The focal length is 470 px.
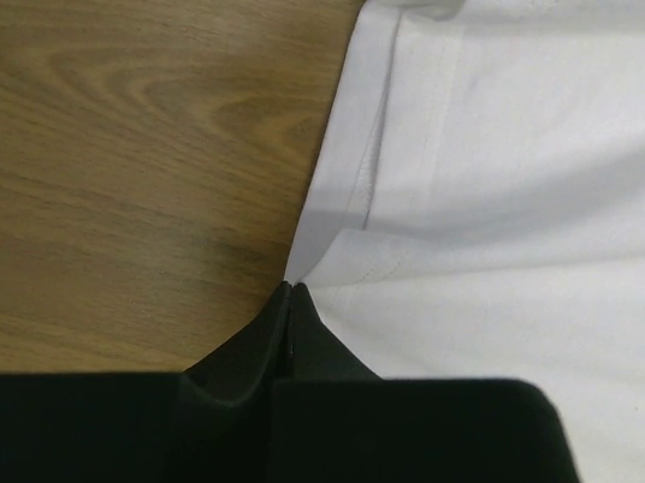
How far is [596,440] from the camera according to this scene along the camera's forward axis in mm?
203

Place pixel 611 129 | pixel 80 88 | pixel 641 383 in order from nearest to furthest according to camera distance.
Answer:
pixel 80 88 → pixel 611 129 → pixel 641 383

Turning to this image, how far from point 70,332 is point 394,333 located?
0.117 m

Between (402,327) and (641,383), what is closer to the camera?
(402,327)

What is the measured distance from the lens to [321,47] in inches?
5.73

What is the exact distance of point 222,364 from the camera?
0.083 meters

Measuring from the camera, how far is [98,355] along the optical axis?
0.556 ft

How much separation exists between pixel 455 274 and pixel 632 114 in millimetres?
81

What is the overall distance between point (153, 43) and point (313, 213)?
73 millimetres

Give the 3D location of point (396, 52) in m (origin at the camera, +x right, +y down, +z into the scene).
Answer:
(0.023, -0.060, 0.148)

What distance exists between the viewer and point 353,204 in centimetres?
16.2

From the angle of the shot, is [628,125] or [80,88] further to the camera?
[628,125]

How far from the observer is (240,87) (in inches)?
5.77

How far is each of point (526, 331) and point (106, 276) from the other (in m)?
0.156

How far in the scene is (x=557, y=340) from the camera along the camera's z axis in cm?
18.5

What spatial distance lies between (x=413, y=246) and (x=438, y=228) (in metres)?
0.011

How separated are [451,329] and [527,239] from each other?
0.043m

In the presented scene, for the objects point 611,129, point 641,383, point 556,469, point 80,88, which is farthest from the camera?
point 641,383

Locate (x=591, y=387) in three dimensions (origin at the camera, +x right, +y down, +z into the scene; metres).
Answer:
(0.110, 0.060, 0.194)

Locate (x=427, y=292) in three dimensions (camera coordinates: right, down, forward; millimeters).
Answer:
(38, 18, 172)

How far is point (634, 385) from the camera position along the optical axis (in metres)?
0.196

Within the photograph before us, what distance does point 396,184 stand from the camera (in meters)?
0.161

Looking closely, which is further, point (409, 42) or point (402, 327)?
point (402, 327)
